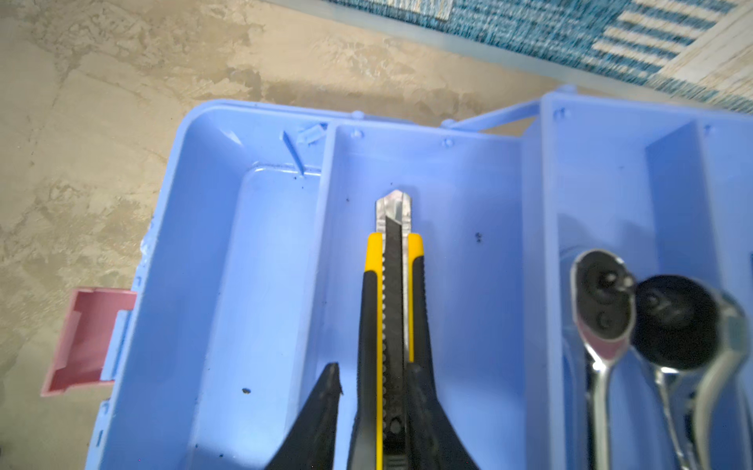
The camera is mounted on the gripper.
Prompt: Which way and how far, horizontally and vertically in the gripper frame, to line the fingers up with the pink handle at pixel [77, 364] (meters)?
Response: 0.148 to the left, 0.029 down

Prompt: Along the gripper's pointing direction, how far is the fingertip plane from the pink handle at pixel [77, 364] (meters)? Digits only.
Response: 0.031

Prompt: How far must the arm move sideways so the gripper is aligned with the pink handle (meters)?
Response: 0.148 to the left

